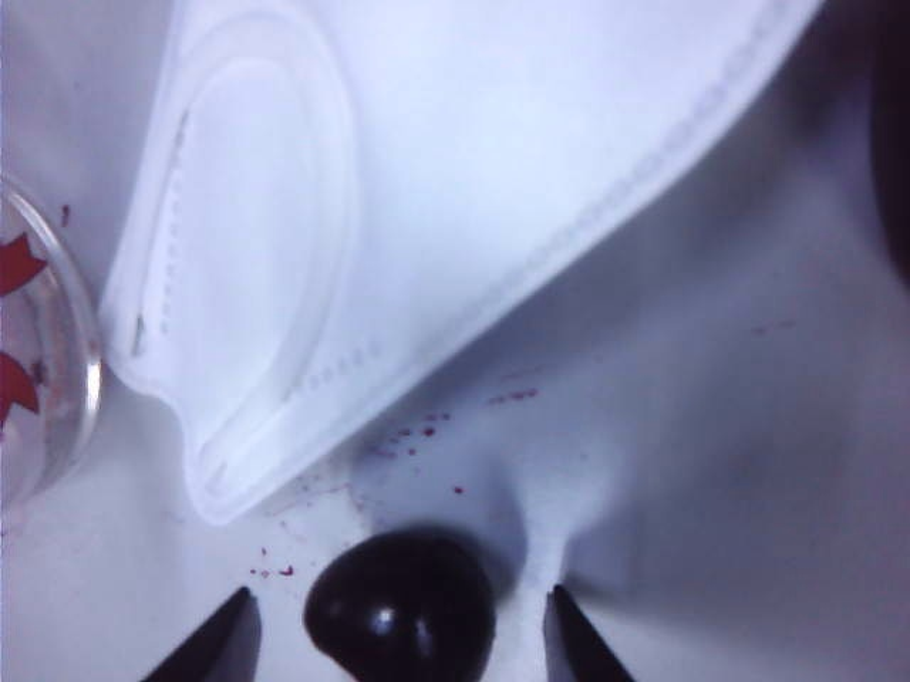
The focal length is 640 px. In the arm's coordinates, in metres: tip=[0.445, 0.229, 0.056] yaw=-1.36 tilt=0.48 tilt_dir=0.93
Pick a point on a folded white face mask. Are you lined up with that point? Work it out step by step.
Folded white face mask: pixel (469, 199)
Where the gripper would land: (411, 579)
Offset right in the image ≈ 0.013 m
Offset up in the image ≈ 0.057 m
Image right, in the arm's axes = (cos(yaw), sin(yaw)) = (cos(-1.36), sin(-1.36)) = (0.209, -0.978)
Image up, in the arm's axes = (-sin(yaw), cos(yaw)) = (0.978, 0.209)
Move = offset right * image right + offset up * image up = 0.013 * (0.209, -0.978) + 0.057 * (0.978, 0.209) = (0.058, -0.001) m
New position = tip + move = (0.445, 0.229) + (0.058, -0.001) = (0.503, 0.228) m
Distance to move = sqrt(0.058^2 + (-0.001)^2) = 0.058 m
Lined up (within 0.02 m)? 0.058 >= 0.02, so no
